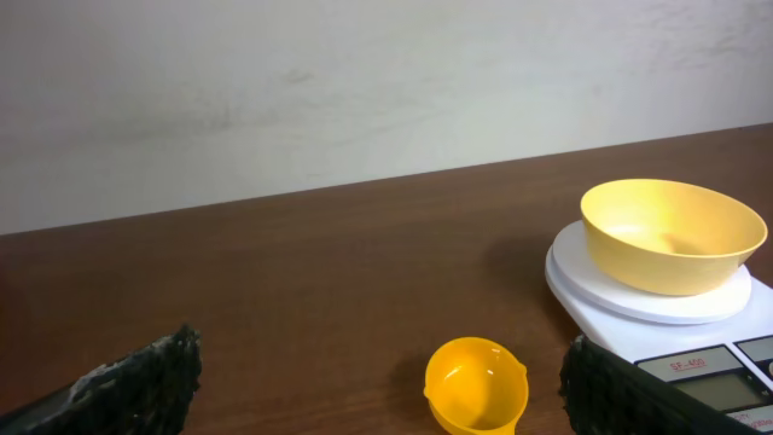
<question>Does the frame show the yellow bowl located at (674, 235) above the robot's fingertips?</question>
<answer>Yes.</answer>
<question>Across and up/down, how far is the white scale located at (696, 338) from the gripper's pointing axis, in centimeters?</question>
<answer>Shift 21.7cm to the right and 12.3cm down.</answer>
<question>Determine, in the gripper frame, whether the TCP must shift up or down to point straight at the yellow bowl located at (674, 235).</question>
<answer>Move the gripper down.</answer>
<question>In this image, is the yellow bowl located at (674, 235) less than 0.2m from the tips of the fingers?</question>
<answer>no</answer>
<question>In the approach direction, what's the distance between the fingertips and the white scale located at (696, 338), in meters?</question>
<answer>The white scale located at (696, 338) is 0.136m ahead.</answer>
